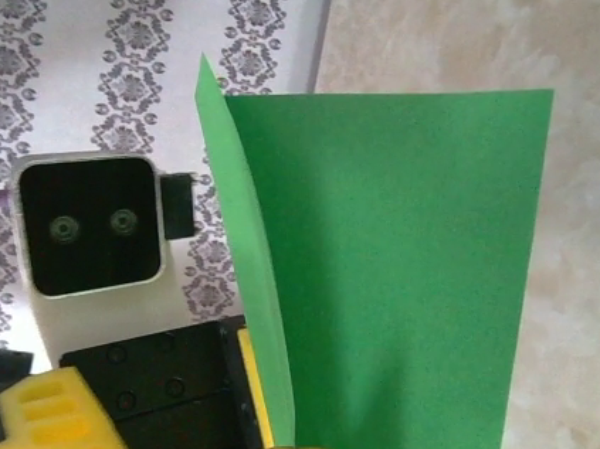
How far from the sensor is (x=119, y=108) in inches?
26.09

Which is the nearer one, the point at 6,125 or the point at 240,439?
the point at 240,439

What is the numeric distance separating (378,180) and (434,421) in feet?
0.161

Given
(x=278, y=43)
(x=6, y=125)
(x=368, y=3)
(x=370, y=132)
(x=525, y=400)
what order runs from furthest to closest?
(x=278, y=43) > (x=6, y=125) > (x=368, y=3) > (x=525, y=400) > (x=370, y=132)

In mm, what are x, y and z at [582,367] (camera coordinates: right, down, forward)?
(130, 66, 254)

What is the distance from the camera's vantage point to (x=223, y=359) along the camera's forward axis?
0.187 meters

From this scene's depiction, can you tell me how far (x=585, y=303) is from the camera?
259 millimetres

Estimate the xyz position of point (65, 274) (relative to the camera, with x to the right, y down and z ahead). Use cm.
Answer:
(-7.3, 1.5, 17.0)

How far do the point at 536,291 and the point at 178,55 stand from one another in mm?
525

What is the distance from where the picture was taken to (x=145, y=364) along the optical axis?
17.5 centimetres

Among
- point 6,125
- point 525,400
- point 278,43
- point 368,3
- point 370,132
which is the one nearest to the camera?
point 370,132

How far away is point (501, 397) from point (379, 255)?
0.126 feet

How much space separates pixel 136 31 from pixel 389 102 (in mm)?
619

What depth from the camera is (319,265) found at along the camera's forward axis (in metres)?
0.108

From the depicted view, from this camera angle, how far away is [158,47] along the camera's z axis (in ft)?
2.186

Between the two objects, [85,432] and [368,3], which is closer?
[85,432]

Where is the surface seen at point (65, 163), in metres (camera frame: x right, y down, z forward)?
(-0.071, -0.018, 0.168)

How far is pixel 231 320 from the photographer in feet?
0.603

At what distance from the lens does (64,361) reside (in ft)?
0.538

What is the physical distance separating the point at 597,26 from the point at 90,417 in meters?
0.287

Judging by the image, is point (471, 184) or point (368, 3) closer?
point (471, 184)

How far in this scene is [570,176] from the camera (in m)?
0.281
